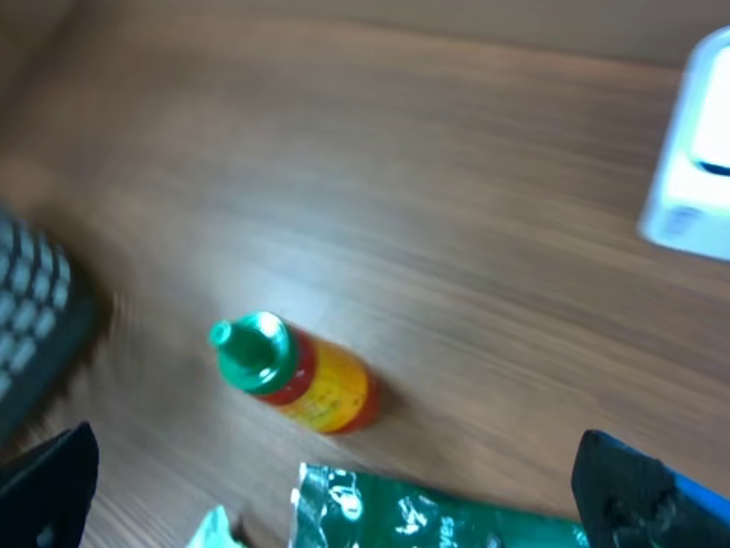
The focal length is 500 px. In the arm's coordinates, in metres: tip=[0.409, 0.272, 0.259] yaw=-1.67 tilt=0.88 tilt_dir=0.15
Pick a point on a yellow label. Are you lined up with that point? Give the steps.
Yellow label: at (329, 405)
Where the gripper would land if it went straight down: (452, 482)
Offset right in the picture: about -0.061 m
Offset up in the picture: about 0.040 m
Picture right, in the arm's axes = (cos(yaw), sin(yaw)) = (cos(-1.67), sin(-1.67)) = (-0.099, -0.995)
Picture up, in the arm's axes = (-sin(yaw), cos(yaw)) = (0.995, -0.099)
Move = offset right * picture right + offset up * picture up = -0.061 * (-0.099, -0.995) + 0.040 * (0.995, -0.099) = (0.046, 0.057) m
New position = tip + move = (0.409, 0.272) + (0.046, 0.057) = (0.455, 0.329) m
Length of the move = sqrt(0.046^2 + 0.057^2) = 0.073 m
Lined up (within 0.02 m)? 0.073 >= 0.02, so no
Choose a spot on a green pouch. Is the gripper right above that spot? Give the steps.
Green pouch: at (362, 510)
Where the gripper would land if it went straight down: (452, 482)
Offset right in the picture: about -0.060 m
Offset up in the picture: about -0.017 m
Picture right, in the arm's axes = (cos(yaw), sin(yaw)) = (cos(-1.67), sin(-1.67)) = (-0.099, -0.995)
Picture up, in the arm's axes = (-sin(yaw), cos(yaw)) = (0.995, -0.099)
Move = offset right * picture right + offset up * picture up = -0.060 * (-0.099, -0.995) + (-0.017) * (0.995, -0.099) = (-0.011, 0.061) m
New position = tip + move = (0.409, 0.272) + (-0.011, 0.061) = (0.398, 0.333) m
Length of the move = sqrt((-0.011)^2 + 0.061^2) = 0.062 m
Lined up (within 0.02 m)? 0.062 >= 0.02, so no
